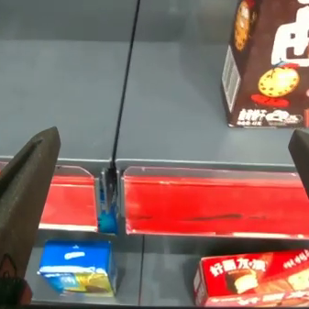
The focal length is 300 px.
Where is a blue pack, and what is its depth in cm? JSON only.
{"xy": [76, 264], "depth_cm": 41.4}
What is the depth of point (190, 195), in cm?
17.4
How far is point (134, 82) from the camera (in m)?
0.23
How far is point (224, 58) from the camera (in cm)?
24.5
